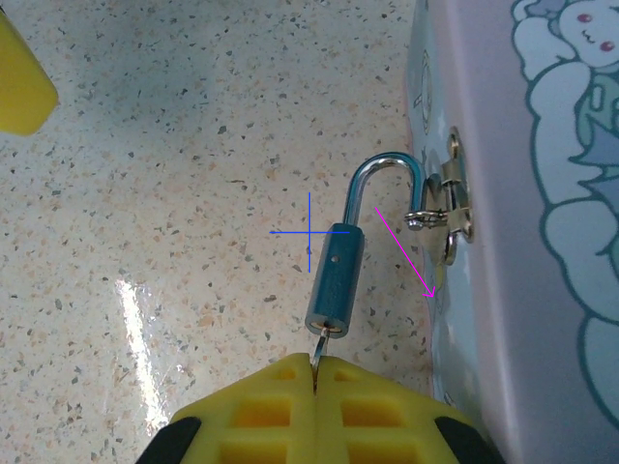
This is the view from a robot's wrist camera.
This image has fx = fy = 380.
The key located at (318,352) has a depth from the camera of 3.5 inches.
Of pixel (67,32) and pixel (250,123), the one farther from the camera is pixel (67,32).
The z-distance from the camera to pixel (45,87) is 3.9 inches.
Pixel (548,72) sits 2.5 inches from the camera.
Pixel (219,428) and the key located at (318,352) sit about 1.3 inches from each other.
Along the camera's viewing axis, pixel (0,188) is 6.3 inches out.
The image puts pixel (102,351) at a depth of 5.3 inches.
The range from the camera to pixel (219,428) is 2.4 inches.
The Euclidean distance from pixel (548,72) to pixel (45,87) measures 4.6 inches.
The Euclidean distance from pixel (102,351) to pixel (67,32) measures 6.1 inches.
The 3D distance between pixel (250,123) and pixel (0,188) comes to 4.4 inches.
